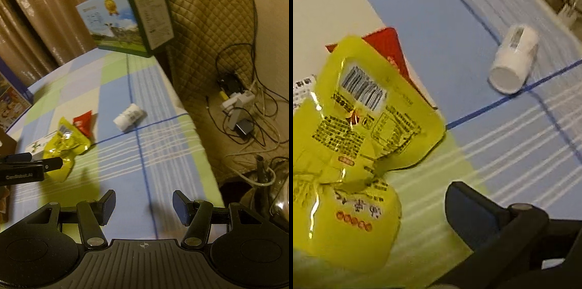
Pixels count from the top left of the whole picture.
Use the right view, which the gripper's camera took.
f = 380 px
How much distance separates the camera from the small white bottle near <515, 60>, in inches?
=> 9.7in
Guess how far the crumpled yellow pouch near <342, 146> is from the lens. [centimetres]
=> 18.3cm
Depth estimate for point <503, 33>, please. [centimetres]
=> 29.3cm
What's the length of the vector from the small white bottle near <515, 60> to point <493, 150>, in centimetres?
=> 6.0cm
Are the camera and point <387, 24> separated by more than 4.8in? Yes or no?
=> yes
